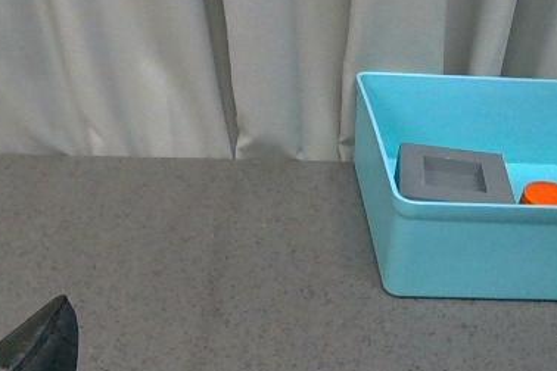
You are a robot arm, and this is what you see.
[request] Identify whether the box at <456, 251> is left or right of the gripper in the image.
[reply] With the gripper as reference, the box at <456, 251> sits to the right.
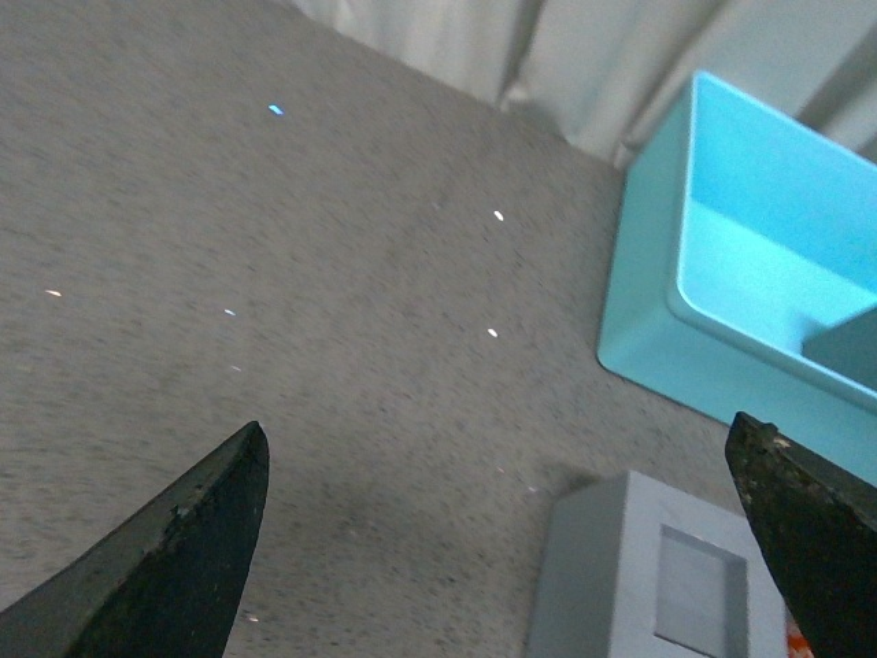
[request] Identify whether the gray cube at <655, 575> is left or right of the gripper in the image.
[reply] With the gripper as reference, the gray cube at <655, 575> sits to the right.
